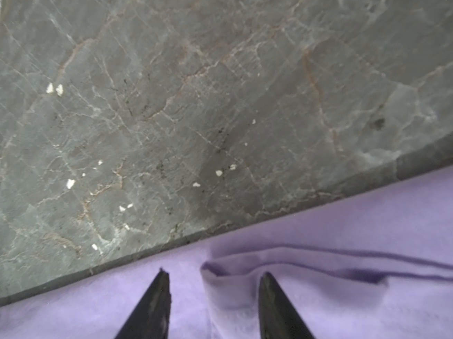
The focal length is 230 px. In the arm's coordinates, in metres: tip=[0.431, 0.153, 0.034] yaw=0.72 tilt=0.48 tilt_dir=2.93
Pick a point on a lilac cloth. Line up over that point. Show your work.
Lilac cloth: pixel (421, 266)
Where the gripper would land: (224, 258)
Offset right in the image ≈ 0.078 m
Offset up in the image ≈ 0.009 m (as if seen from straight overhead; perspective puts the point's pixel below the landing spot)
Image right, in the arm's axes = (cos(yaw), sin(yaw)) = (cos(0.72), sin(0.72)) = (0.752, 0.659)
Image up, in the arm's axes = (-sin(yaw), cos(yaw)) = (-0.659, 0.752)
Move = offset right × image right + offset up × image up = 0.078 × (0.752, 0.659) + 0.009 × (-0.659, 0.752) = (0.053, 0.058) m
Target = tip + move = (0.431, 0.153) + (0.053, 0.058) = (0.484, 0.211) m
Length of the move = √(0.053² + 0.058²) = 0.079 m
Lined up before the move (within 0.02 m)? 0.079 ≥ 0.02, so no
